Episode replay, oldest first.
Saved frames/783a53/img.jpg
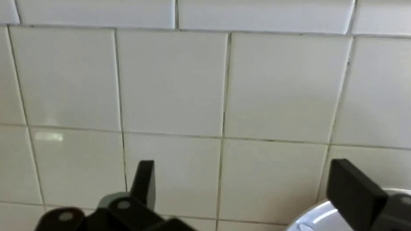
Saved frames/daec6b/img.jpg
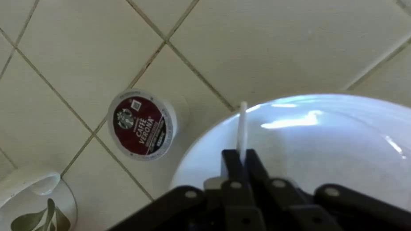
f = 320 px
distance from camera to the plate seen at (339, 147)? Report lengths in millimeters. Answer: Approx. 212 millimeters.
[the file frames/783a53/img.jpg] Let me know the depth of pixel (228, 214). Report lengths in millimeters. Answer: Approx. 395 millimeters.
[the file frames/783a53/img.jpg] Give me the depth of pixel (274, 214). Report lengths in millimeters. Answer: Approx. 392 millimeters.
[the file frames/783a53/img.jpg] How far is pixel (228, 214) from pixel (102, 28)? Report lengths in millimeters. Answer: Approx. 256 millimeters.
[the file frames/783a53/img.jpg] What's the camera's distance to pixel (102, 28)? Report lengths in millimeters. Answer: Approx. 315 millimeters.
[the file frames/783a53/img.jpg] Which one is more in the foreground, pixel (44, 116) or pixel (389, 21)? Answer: Pixel (389, 21).
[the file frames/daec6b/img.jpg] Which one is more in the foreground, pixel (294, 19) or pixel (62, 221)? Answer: Pixel (294, 19).
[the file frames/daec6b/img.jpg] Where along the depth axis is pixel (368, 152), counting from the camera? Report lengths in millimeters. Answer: Approx. 207 millimeters.
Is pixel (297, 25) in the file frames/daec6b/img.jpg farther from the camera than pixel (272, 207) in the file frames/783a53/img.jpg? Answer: No.
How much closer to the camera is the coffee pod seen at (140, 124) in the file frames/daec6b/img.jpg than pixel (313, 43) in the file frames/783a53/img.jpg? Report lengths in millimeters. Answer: 97 millimeters.
